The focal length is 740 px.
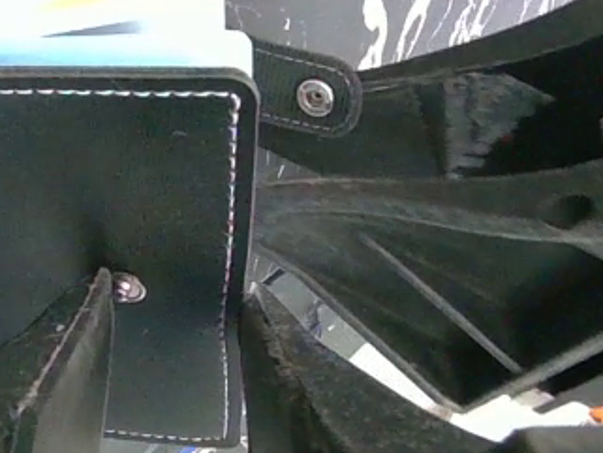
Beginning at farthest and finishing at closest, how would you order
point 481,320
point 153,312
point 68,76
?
point 481,320 > point 153,312 > point 68,76

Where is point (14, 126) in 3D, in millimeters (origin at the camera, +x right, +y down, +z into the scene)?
(-47, -16, 116)

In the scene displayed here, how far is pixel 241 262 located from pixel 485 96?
82 millimetres

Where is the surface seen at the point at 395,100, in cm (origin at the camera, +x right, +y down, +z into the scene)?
(2.3, -3.2, 18.9)

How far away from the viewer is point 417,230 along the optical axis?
0.172 metres

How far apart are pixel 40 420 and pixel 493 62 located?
0.142 metres

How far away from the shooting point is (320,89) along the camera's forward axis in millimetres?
180

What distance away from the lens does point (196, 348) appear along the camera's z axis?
151 millimetres

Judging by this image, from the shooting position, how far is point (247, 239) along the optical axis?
5.23 inches

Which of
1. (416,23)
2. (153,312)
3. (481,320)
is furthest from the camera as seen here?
(416,23)

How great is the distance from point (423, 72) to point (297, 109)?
0.106 ft

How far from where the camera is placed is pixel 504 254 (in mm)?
172

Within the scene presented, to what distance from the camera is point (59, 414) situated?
0.272 feet

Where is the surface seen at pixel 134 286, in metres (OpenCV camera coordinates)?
(-0.032, 0.012, 0.141)

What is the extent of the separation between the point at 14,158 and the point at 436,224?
3.43 inches

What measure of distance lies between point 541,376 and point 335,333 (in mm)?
261

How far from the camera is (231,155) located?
0.119 meters

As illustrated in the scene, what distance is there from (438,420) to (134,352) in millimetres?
86

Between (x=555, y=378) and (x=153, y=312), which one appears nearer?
(x=153, y=312)

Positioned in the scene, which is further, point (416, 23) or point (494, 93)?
point (416, 23)

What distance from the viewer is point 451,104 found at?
0.187 metres

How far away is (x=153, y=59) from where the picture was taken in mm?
112

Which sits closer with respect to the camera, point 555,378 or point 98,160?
point 98,160
